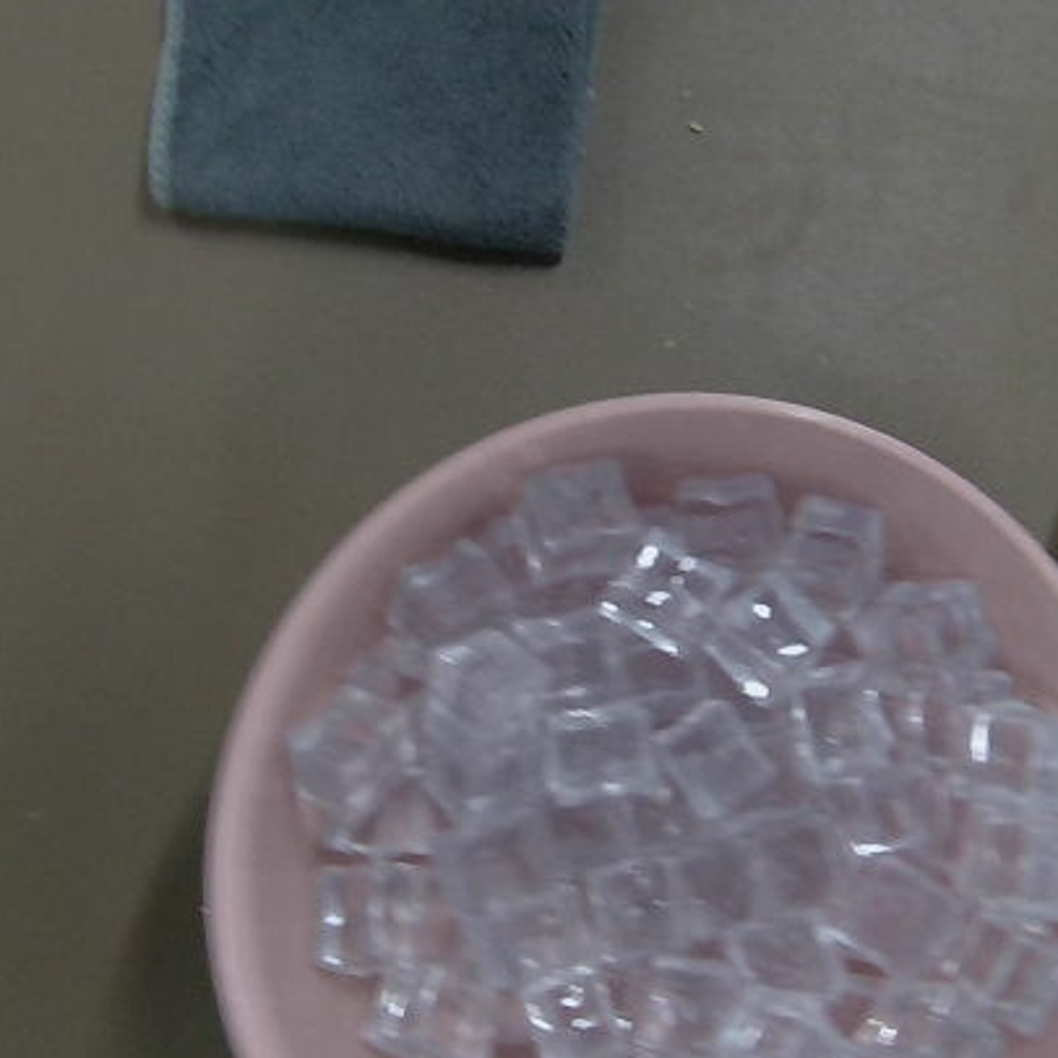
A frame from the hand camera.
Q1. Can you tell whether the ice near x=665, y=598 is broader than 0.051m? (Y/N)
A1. N

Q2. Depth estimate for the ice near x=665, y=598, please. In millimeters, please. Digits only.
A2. 287

